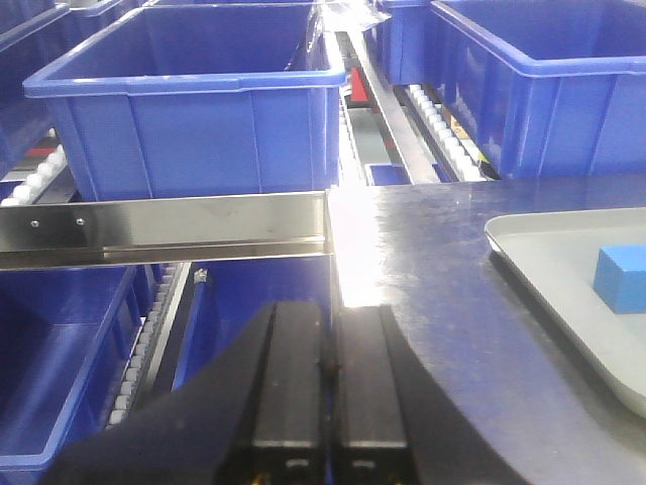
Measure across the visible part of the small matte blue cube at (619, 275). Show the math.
Real span ≈ 4.7 cm
Opposite edges: (619, 246), (619, 312)
Span in pixels = 312 − 246 = 66 px
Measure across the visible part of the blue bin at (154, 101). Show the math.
Real span ≈ 31.8 cm
Opposite edges: (51, 107), (338, 93)
Span in pixels = √((338 − 51)² + (107 − 93)²) = 287 px
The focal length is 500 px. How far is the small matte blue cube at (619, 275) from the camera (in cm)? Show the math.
Depth = focal length × real span / span in pixels = 500 × 4.7 / 66 = 35.6 cm
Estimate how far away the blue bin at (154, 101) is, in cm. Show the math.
Depth = focal length × real span / span in pixels = 500 × 31.8 / 287 = 55.4 cm
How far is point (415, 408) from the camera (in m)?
0.081
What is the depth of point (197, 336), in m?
1.005
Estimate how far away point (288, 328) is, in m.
0.108
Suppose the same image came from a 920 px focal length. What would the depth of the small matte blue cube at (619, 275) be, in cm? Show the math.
Depth = focal length × real span / span in pixels = 920 × 4.7 / 66 = 65.5 cm
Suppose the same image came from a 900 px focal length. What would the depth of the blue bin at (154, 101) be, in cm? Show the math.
Depth = focal length × real span / span in pixels = 900 × 31.8 / 287 = 99.7 cm
